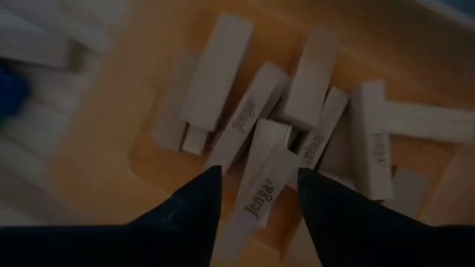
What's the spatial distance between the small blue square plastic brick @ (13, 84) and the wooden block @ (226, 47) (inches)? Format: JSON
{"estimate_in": 6.6}
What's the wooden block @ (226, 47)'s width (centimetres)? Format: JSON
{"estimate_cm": 2.5}
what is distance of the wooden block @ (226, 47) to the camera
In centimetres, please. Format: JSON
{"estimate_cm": 15.2}
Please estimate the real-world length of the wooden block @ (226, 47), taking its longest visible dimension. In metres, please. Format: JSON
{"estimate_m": 0.075}
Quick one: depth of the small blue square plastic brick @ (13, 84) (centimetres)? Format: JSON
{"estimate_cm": 18.2}
